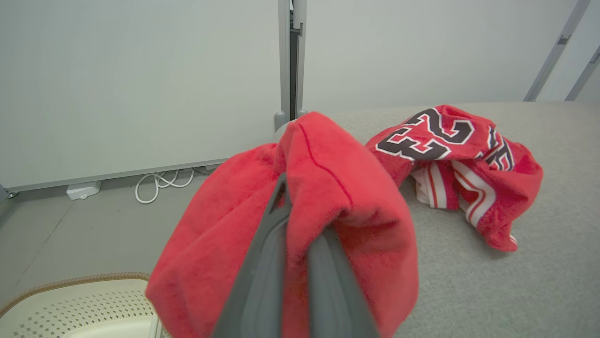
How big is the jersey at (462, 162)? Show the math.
True span ≈ 10.7 cm
Edges: (434, 207), (489, 120)
Span in pixels = √((489 − 434)² + (207 − 120)²) = 103 px
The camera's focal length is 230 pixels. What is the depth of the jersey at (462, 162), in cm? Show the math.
Distance = focal length × true span ÷ span in pixels = 230 × 10.7 ÷ 103 = 23.9 cm
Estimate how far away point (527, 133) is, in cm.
40.3
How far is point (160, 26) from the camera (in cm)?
55.7
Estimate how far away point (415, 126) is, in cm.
25.7
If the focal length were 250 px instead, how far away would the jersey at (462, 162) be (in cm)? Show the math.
Distance = focal length × true span ÷ span in pixels = 250 × 10.7 ÷ 103 = 26.0 cm
